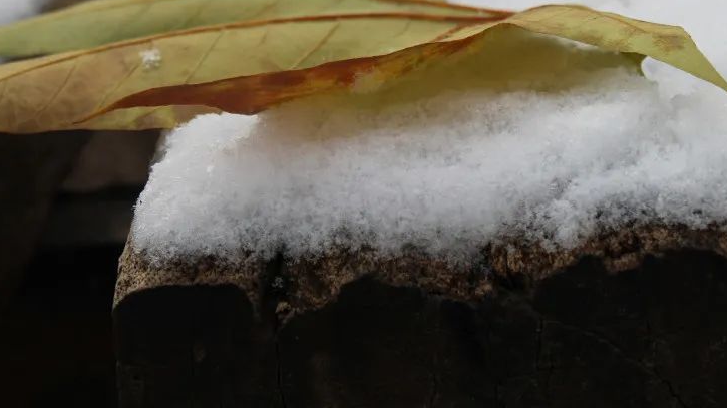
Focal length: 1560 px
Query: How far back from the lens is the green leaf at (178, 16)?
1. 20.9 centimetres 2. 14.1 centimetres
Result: 1.
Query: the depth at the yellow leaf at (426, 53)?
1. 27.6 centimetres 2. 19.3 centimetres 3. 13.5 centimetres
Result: 2.
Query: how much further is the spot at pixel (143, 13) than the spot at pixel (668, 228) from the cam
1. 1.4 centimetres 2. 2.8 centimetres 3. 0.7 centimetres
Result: 2.
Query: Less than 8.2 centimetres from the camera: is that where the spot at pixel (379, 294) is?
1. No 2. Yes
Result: 1.
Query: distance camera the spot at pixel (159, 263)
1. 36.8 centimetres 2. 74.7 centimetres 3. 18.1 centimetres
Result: 3.
